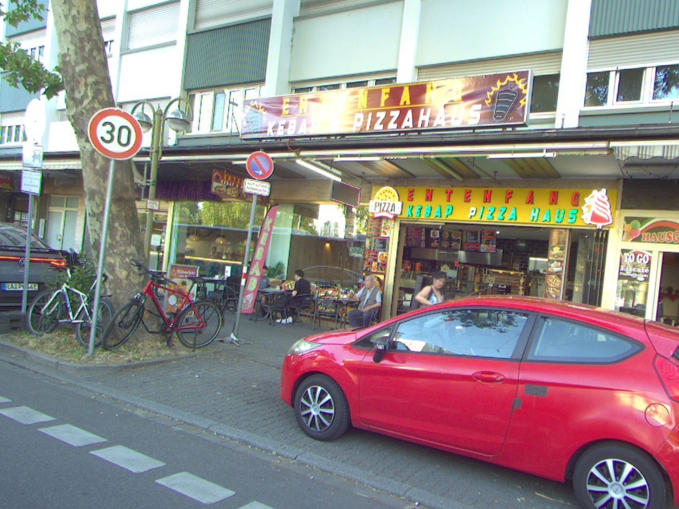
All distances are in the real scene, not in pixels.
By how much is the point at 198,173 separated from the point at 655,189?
1067 cm

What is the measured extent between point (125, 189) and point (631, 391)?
5.95 m

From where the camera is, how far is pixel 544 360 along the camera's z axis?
3680 millimetres

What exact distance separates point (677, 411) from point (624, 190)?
6.28 m

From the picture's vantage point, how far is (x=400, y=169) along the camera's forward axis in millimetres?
10219

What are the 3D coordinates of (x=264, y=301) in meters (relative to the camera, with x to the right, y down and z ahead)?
(-1.70, 1.05, 12.02)

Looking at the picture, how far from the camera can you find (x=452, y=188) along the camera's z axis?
10.3 metres

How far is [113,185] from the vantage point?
6.65 metres

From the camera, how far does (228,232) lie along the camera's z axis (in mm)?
22503

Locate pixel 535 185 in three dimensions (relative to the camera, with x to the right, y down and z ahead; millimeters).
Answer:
(3662, -1237, 9410)

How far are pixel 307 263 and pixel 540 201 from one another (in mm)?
6557

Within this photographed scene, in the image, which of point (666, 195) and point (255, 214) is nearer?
point (666, 195)

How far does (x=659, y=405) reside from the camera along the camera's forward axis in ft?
10.6

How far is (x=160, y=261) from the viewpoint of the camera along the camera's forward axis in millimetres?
17437

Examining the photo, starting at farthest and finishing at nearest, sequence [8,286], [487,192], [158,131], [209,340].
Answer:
[158,131] → [487,192] → [8,286] → [209,340]

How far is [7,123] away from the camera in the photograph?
21.2 meters

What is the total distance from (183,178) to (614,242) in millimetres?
11305

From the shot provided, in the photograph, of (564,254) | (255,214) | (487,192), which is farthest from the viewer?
(255,214)

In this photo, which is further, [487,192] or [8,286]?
[487,192]

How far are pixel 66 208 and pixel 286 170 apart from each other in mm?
10819

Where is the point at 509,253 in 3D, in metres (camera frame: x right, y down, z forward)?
(5.21, -0.04, 15.33)

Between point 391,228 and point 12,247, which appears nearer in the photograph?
point 12,247

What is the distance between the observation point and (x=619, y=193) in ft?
28.0
